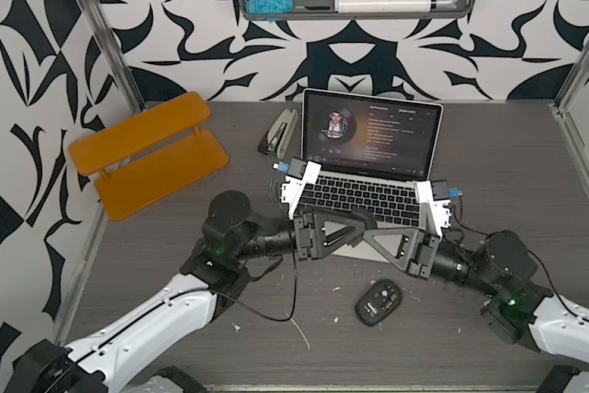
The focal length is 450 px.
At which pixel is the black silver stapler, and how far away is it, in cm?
(278, 139), 110.3 cm
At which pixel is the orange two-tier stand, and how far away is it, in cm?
(140, 157), 109.1 cm
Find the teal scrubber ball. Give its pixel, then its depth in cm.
(272, 1), 92.0 cm
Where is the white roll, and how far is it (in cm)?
(385, 1), 90.9 cm
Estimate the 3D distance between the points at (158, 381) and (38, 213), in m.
0.442
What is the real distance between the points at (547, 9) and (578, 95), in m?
0.289
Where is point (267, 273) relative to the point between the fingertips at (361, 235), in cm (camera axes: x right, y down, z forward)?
-14.2, 5.9, 0.7
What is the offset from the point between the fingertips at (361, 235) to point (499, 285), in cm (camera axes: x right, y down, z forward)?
17.9, 5.2, -7.3
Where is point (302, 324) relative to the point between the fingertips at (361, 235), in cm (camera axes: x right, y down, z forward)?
-9.9, 20.4, 18.3
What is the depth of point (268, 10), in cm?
92.2
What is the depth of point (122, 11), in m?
1.037
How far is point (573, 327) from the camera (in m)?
0.549
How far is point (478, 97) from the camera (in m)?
1.257
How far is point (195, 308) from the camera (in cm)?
55.6
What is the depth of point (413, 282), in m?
0.901
